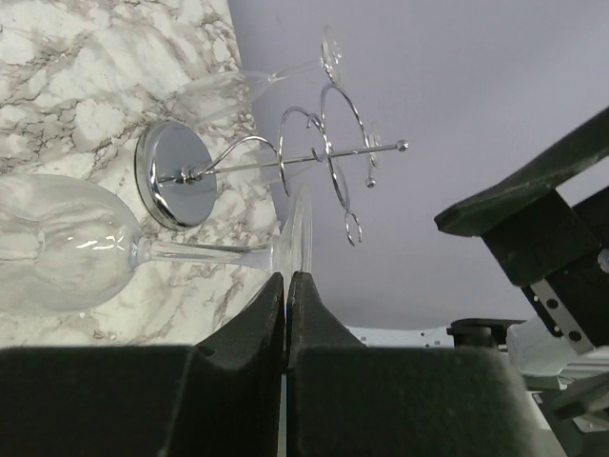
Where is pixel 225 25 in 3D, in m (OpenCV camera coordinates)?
(-0.151, -0.382, 0.679)

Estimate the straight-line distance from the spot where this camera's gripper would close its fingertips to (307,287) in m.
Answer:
0.027

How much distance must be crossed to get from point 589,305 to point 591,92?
0.582m

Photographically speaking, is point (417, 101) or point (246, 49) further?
point (246, 49)

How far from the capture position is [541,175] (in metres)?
0.186

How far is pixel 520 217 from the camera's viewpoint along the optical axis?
0.216 meters

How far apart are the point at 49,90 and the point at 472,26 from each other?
2.083ft

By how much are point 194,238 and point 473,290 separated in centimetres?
58.2

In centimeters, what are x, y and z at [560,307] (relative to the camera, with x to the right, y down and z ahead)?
(14.3, 4.2, 20.9)

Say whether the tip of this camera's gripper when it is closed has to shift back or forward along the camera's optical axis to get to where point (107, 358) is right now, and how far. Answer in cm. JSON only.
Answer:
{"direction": "back", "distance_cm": 11.6}

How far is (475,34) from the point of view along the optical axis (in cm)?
63.3

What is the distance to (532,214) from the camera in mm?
212

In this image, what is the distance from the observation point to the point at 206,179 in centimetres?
54.6

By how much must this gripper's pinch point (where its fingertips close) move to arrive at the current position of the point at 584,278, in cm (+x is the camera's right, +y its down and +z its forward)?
(15.8, 0.6, 5.1)

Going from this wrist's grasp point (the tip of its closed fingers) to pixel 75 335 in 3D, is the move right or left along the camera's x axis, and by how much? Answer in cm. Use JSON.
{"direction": "left", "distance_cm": 21.8}

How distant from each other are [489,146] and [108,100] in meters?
0.620

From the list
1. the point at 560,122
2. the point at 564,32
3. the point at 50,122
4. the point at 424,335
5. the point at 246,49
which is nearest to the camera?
the point at 50,122

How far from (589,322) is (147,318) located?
1.402ft

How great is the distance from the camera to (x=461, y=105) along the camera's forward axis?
67.6 centimetres

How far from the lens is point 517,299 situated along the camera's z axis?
767 mm

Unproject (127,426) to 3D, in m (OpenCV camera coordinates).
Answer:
(-0.014, 0.015, 0.029)

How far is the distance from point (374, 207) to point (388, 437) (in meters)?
0.780

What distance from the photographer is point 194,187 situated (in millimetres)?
517

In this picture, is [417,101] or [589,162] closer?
[589,162]

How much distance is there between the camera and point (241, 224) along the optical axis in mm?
674

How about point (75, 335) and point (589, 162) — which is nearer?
point (589, 162)

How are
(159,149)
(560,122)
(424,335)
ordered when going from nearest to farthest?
(159,149) → (424,335) → (560,122)
